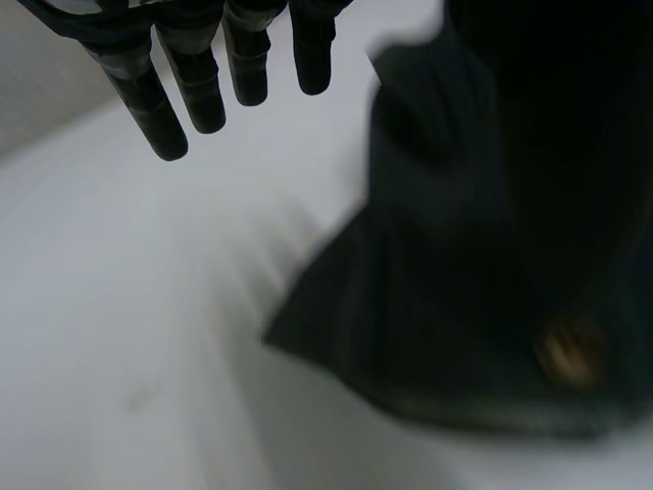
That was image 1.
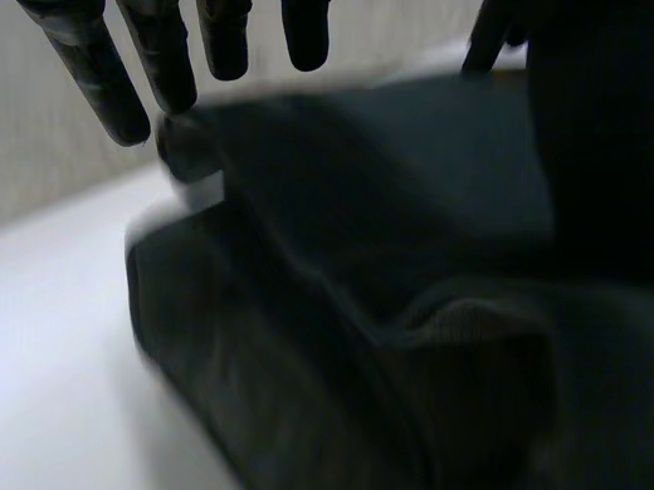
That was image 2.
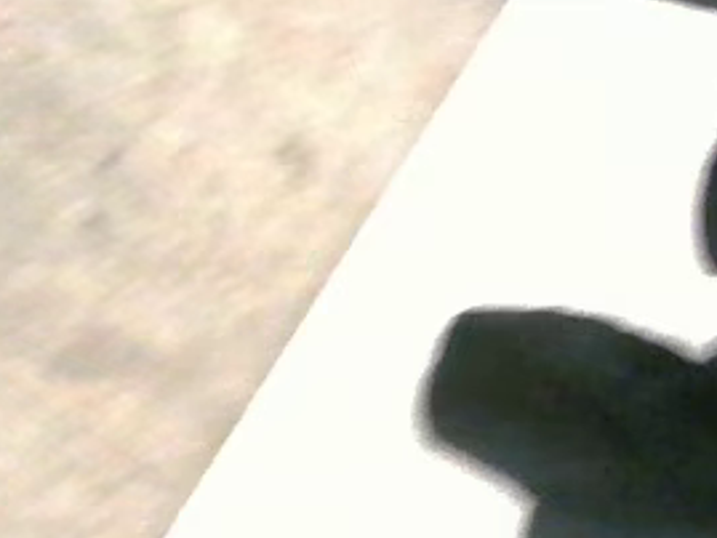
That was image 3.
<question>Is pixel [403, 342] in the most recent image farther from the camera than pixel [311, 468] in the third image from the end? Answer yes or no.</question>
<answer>yes</answer>
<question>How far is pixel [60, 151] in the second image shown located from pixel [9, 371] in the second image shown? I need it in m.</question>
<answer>0.353 m</answer>
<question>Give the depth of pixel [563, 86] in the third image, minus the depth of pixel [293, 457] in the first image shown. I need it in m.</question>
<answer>0.400 m</answer>
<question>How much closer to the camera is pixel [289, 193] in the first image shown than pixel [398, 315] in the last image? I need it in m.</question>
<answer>0.271 m</answer>
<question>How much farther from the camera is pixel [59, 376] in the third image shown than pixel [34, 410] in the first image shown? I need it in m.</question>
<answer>0.438 m</answer>
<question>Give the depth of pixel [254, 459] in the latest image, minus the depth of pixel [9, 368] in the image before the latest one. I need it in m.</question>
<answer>0.392 m</answer>
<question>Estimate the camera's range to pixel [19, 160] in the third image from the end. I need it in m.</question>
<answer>0.600 m</answer>
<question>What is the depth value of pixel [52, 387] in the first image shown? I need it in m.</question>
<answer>0.262 m</answer>
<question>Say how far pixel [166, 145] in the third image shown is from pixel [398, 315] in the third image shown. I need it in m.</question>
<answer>0.218 m</answer>
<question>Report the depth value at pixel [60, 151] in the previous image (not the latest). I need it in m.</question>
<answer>0.543 m</answer>
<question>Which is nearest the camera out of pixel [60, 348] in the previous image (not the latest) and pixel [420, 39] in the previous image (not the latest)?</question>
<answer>pixel [60, 348] in the previous image (not the latest)</answer>
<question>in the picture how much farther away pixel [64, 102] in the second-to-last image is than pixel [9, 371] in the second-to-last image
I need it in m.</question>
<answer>0.272 m</answer>
